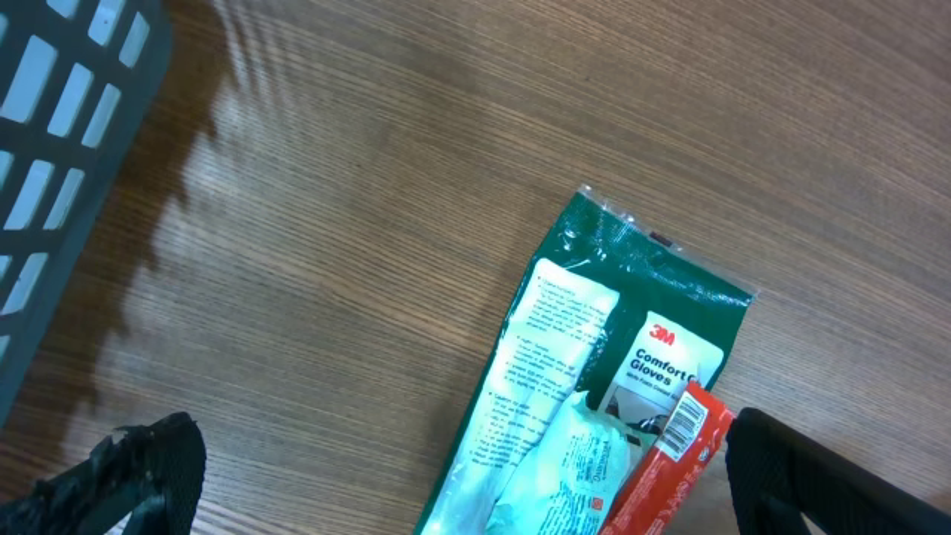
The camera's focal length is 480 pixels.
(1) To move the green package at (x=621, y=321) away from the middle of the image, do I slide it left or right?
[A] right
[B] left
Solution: [A] right
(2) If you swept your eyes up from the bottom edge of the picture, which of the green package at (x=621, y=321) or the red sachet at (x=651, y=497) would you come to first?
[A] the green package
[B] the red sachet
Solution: [B] the red sachet
